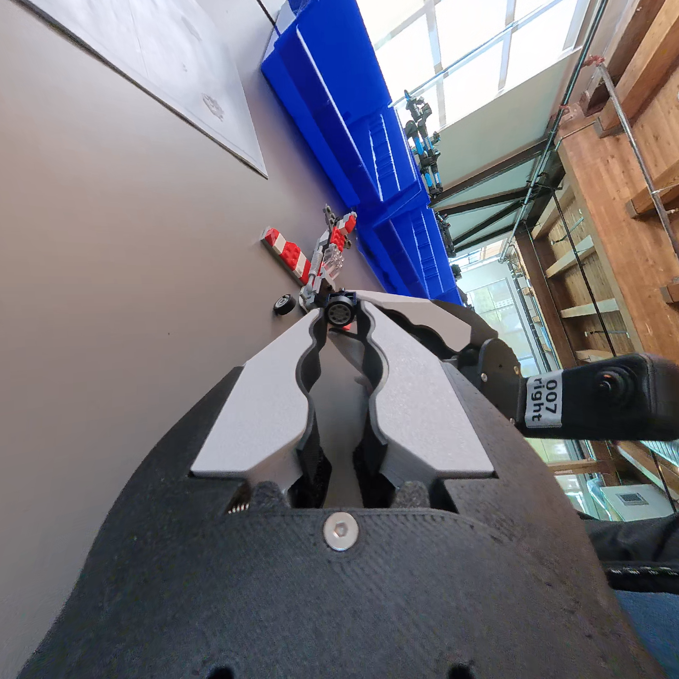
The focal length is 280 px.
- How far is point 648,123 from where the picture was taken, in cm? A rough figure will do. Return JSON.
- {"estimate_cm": 346}
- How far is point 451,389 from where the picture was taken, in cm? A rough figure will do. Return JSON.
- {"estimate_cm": 9}
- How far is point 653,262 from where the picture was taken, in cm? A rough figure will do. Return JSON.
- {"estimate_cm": 374}
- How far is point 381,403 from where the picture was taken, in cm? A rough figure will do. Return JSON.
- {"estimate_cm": 8}
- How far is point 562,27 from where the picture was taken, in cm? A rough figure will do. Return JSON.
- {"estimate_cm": 295}
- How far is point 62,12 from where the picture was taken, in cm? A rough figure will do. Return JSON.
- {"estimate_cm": 12}
